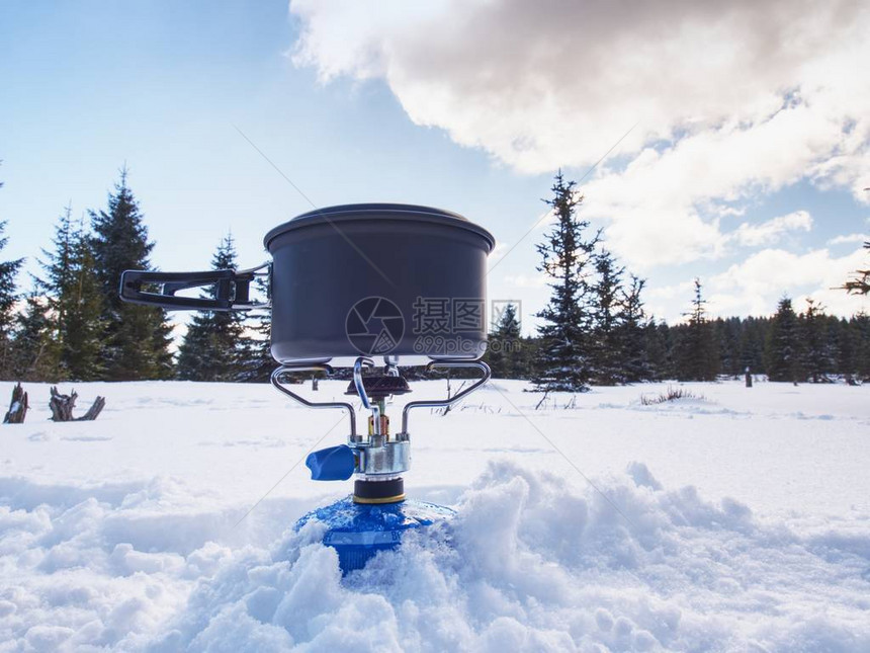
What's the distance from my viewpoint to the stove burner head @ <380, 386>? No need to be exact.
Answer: Around 44 cm.
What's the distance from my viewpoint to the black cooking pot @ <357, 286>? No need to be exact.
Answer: Around 38 cm.
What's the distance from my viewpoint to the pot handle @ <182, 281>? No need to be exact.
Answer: Around 41 cm.
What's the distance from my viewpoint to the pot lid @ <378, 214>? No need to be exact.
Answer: Around 38 cm.
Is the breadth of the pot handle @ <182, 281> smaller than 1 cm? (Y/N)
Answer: N
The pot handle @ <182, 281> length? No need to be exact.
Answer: That's around 10 cm.
